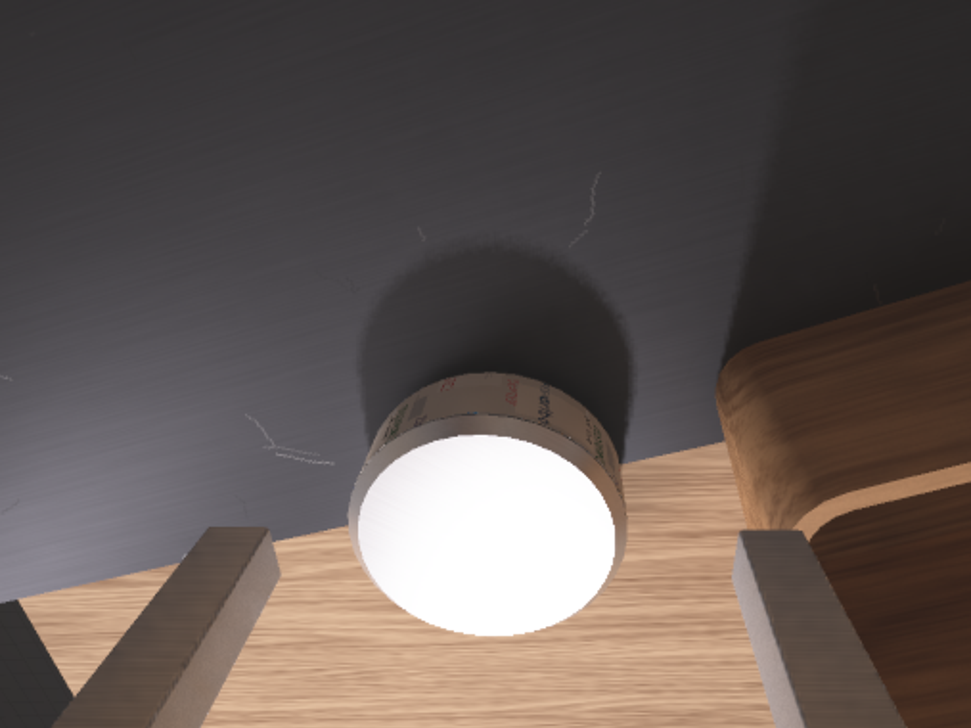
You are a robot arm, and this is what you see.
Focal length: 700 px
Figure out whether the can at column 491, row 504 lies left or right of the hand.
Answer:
left
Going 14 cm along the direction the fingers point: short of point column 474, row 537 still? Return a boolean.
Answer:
false
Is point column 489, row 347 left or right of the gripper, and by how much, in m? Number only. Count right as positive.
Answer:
-0.014
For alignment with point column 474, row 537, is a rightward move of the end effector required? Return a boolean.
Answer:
false
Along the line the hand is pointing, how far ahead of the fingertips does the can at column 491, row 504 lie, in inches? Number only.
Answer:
3.2
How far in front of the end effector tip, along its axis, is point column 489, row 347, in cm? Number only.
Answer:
11.6
